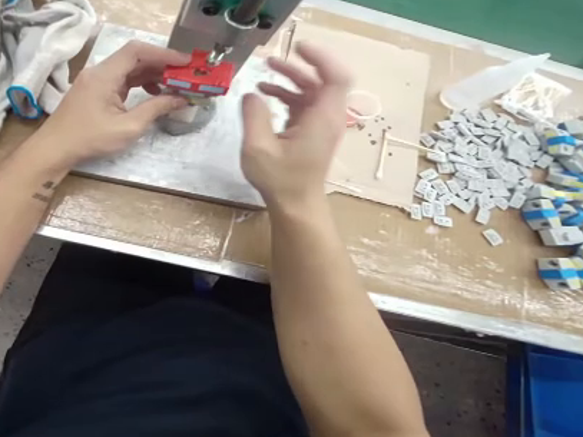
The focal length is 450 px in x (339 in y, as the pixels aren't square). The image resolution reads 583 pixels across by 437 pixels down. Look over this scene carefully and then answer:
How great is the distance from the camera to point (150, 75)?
30.4 centimetres

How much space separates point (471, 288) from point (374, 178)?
0.155m

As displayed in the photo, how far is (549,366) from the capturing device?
740 millimetres

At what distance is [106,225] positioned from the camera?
344 millimetres

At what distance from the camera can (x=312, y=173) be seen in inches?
12.16

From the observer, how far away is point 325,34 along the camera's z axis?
0.478 m

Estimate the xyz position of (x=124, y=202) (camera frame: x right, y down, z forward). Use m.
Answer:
(-0.136, -0.015, 0.354)

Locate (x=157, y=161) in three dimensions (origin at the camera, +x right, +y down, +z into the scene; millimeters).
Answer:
(-110, -62, 357)

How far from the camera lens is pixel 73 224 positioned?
33.7cm

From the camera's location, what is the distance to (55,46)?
0.295 metres

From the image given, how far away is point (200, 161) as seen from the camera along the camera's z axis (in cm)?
37.2

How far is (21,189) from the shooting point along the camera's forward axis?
26.7 centimetres

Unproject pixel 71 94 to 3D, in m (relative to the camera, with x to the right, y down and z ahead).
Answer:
(-0.147, -0.110, 0.269)
